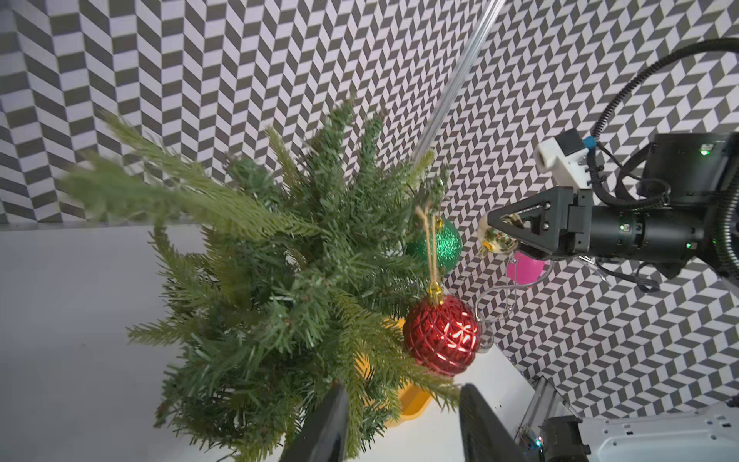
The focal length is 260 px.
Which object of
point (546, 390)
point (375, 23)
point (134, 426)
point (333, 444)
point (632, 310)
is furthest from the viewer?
point (546, 390)

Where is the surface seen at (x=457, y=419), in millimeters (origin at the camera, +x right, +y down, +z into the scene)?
(139, 328, 517)

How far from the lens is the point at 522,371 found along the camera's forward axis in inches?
30.38

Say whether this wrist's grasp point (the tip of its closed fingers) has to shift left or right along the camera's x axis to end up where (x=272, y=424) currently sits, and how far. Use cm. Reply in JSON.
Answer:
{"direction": "left", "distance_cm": 7.4}

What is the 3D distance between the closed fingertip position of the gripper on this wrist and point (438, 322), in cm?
8.5

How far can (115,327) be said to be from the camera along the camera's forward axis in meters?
0.362

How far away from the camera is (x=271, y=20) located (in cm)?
41.9

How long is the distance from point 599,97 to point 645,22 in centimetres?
13.1

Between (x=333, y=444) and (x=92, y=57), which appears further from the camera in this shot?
(x=92, y=57)

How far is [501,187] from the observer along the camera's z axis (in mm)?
739

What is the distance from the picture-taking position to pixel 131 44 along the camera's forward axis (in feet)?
1.152

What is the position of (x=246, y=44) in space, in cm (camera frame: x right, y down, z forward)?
(-23.0, -30.5, 41.9)

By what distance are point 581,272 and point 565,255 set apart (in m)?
0.462

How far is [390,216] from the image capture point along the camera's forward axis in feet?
0.637

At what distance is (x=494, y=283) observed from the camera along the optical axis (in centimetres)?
78.8

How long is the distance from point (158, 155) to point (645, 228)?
0.405 m

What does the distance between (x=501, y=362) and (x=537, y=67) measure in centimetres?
72.4

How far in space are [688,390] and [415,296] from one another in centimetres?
73.3

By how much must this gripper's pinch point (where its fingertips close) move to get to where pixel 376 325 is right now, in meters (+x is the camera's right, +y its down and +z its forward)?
(-0.009, 0.009, 0.104)

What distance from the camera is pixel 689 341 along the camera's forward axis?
1.747ft

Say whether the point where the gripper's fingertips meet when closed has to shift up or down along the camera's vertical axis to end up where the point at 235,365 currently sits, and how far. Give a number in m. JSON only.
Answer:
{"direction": "down", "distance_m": 0.021}

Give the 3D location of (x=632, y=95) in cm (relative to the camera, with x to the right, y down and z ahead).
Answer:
(51.3, -29.6, 54.2)

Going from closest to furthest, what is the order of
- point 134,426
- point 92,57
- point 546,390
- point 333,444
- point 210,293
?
point 333,444
point 210,293
point 134,426
point 92,57
point 546,390

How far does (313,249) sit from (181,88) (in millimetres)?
417

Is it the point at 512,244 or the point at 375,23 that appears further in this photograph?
the point at 375,23

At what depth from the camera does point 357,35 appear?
1.692 ft

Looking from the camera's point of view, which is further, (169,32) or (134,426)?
(169,32)
